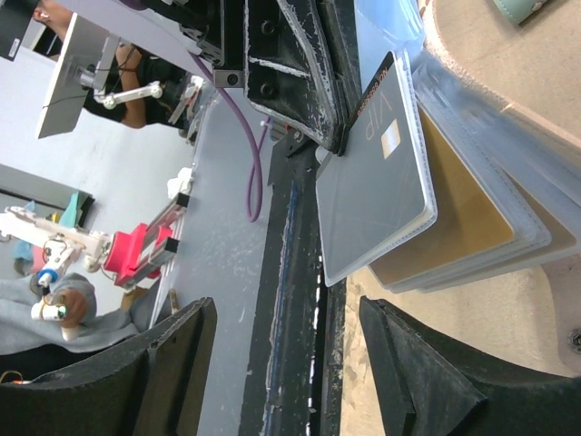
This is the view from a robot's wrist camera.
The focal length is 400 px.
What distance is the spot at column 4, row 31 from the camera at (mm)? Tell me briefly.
Approximately 1106 mm.
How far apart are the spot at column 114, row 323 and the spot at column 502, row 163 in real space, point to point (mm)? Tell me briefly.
Around 1216 mm.
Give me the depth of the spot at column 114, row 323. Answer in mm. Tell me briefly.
Somewhere near 1137 mm.
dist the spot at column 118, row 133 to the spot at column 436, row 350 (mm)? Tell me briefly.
It comes to 3457 mm.
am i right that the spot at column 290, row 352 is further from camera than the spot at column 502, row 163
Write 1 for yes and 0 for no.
1
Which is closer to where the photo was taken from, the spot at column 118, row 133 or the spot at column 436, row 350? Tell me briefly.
That would be the spot at column 436, row 350.
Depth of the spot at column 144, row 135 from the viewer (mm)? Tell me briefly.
Maybe 3227 mm.
